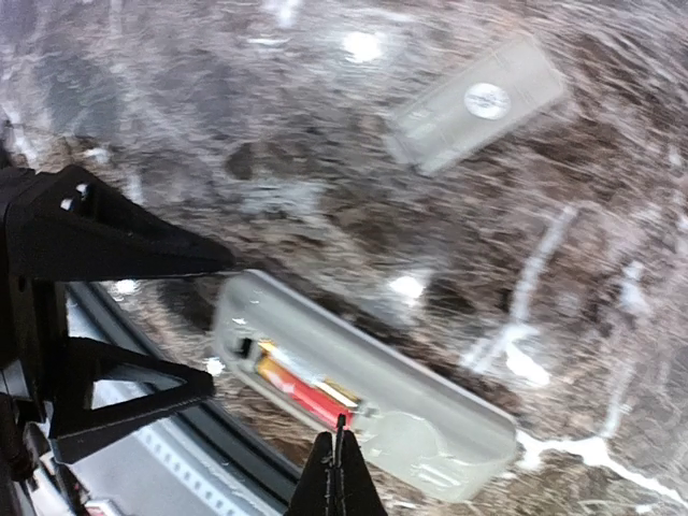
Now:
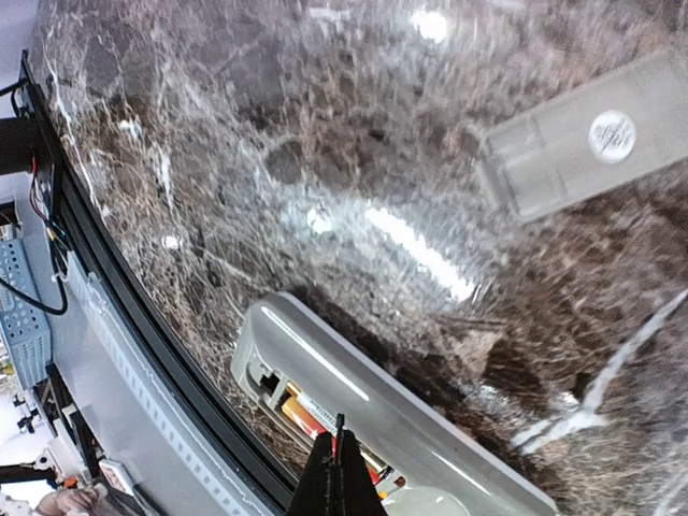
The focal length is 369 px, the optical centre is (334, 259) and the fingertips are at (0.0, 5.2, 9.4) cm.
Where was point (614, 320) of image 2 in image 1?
[516, 239]
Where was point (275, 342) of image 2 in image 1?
[250, 308]
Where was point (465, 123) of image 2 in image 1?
[375, 111]
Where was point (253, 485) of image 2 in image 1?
[242, 477]
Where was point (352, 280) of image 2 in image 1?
[303, 248]
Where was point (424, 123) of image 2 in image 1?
[345, 115]
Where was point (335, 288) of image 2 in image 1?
[290, 259]
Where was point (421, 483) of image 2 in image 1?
[391, 410]
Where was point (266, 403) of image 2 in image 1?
[242, 368]
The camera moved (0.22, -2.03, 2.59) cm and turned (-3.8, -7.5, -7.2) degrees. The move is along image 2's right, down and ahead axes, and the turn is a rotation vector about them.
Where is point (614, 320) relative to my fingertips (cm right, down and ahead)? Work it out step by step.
In image 1: (516, 239)
Lens distortion: too large to triangulate
Depth by eye ~ 7.4 cm
Right of the camera ~ 7.1 cm
Down from the camera ~ 1.6 cm
From the fingertips = (right, down, depth) - fingertips = (7.1, 1.6, 7.4) - (0.0, 5.2, 9.4) = (7.1, -3.6, -2.0) cm
Between the fingers? no
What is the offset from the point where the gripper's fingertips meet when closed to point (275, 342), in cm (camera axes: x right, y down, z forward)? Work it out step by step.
In image 1: (250, 308)
Lens distortion: small
Without the rotation = (250, 308) rotated by (3.8, 7.5, 7.2) degrees = (296, 275)
Shift in y = 275 - 342 = -67 px
Pixels from centre = 275 - 259 = 16 px
Depth = (focal length * move down - pixels from centre * move ahead) / shift = (369 * (-2.03) - 16 * 2.59) / (-67) = (-749.07 - 41.44) / (-67) = -790.51 / (-67) = 11.8 cm
Right of the camera = (x - centre x) * depth / focal length = (275 - 334) * 11.8 / 369 = -1.9 cm
Down from the camera = (y - centre y) * depth / focal length = (342 - 259) * 11.8 / 369 = 2.7 cm
From the fingertips = (right, down, depth) - fingertips = (-1.9, 2.7, 11.8) - (0.0, 5.2, 9.4) = (-1.9, -2.5, 2.4) cm
Between the fingers? no
